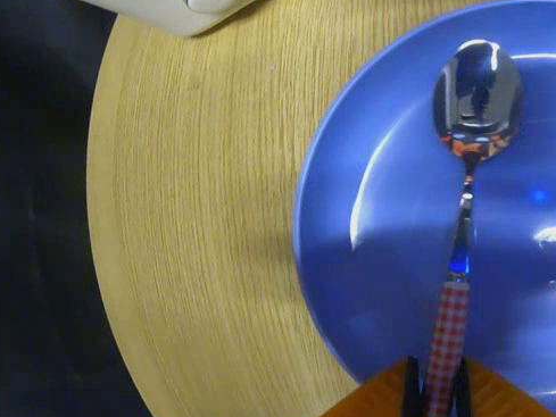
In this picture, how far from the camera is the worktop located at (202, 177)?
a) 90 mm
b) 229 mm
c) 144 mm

b

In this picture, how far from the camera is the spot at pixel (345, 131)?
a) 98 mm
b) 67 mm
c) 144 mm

c

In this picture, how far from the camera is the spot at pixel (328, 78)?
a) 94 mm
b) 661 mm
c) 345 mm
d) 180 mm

d

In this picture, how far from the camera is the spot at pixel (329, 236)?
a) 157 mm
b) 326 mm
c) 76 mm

a

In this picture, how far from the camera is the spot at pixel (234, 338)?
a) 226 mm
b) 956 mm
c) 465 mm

a

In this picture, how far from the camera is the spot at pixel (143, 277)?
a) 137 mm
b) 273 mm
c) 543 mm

b

